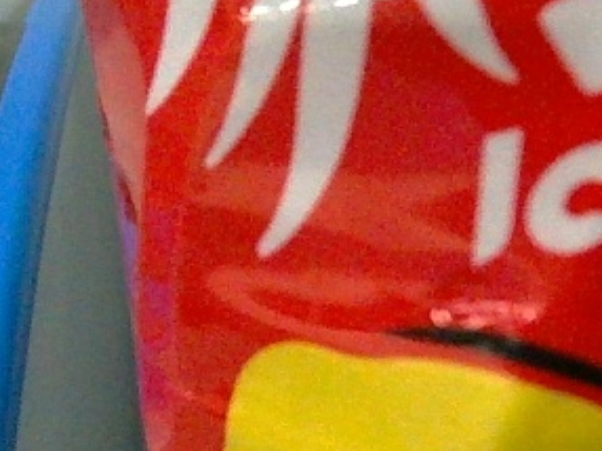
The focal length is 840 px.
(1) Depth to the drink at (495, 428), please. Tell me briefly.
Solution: Around 0.055 m.
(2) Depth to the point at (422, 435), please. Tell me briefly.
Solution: Around 0.056 m.
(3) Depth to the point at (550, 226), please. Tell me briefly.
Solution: Around 0.056 m.
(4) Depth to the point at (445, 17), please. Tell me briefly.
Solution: Around 0.057 m.
